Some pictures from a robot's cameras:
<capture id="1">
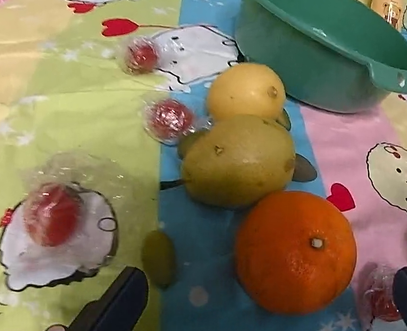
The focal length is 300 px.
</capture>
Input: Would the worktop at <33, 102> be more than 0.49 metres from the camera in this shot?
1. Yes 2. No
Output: 2. No
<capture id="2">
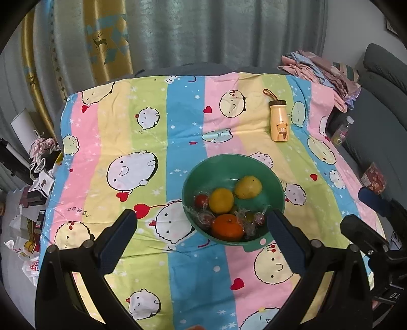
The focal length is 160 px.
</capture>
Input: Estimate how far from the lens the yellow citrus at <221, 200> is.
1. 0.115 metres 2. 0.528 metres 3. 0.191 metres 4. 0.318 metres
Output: 4. 0.318 metres
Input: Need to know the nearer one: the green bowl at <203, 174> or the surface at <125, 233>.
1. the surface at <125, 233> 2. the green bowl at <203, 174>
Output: 1. the surface at <125, 233>
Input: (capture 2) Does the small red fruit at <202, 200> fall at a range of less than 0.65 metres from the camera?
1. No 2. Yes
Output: 2. Yes
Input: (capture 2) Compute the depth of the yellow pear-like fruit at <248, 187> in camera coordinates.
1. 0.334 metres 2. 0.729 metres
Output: 1. 0.334 metres
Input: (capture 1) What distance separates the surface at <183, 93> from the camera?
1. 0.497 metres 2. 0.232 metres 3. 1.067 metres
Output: 2. 0.232 metres
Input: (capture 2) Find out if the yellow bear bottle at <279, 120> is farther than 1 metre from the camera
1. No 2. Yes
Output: 1. No
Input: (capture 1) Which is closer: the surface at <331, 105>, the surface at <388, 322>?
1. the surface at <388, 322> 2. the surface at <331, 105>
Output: 1. the surface at <388, 322>
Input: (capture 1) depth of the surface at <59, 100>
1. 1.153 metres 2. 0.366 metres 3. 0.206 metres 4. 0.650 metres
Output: 3. 0.206 metres
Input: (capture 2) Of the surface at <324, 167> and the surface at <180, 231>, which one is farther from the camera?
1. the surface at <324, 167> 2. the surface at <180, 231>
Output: 1. the surface at <324, 167>
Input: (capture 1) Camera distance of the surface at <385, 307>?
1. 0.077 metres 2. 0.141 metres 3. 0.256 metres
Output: 2. 0.141 metres
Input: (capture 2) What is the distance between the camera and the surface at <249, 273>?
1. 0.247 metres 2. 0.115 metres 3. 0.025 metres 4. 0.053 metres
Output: 1. 0.247 metres
